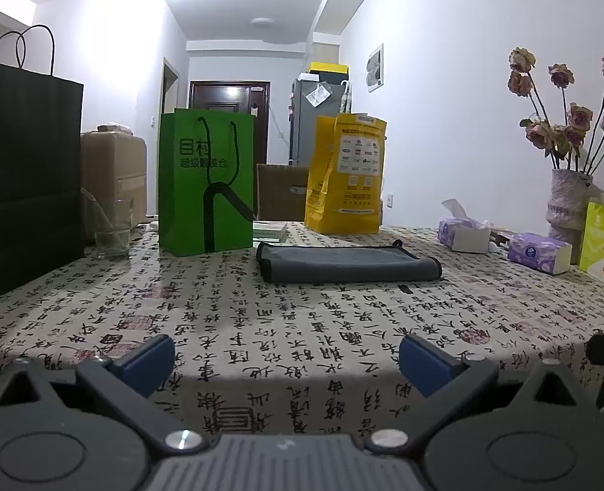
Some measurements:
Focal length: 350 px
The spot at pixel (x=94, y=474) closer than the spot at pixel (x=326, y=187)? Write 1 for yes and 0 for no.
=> 1
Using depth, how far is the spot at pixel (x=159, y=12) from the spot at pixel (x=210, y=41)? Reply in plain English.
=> The segment joining the spot at pixel (x=159, y=12) and the spot at pixel (x=210, y=41) has a length of 155.4 cm.
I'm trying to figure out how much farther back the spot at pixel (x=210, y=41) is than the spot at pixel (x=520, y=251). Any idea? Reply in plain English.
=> The distance from the camera to the spot at pixel (x=210, y=41) minus the distance to the spot at pixel (x=520, y=251) comes out to 360.3 cm.
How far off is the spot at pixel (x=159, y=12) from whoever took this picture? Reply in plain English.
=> Looking through the camera, the spot at pixel (x=159, y=12) is about 282.7 cm away.
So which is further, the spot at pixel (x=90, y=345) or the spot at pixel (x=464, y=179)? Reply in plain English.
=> Of the spot at pixel (x=90, y=345) and the spot at pixel (x=464, y=179), the more remote from the camera is the spot at pixel (x=464, y=179).
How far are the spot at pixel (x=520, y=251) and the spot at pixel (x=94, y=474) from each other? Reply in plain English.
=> The vector from the spot at pixel (x=520, y=251) to the spot at pixel (x=94, y=474) has a length of 83.7 cm.
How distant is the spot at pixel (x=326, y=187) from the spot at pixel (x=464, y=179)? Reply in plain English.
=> distance from the spot at pixel (x=464, y=179) to the spot at pixel (x=326, y=187) is roughly 89.1 cm
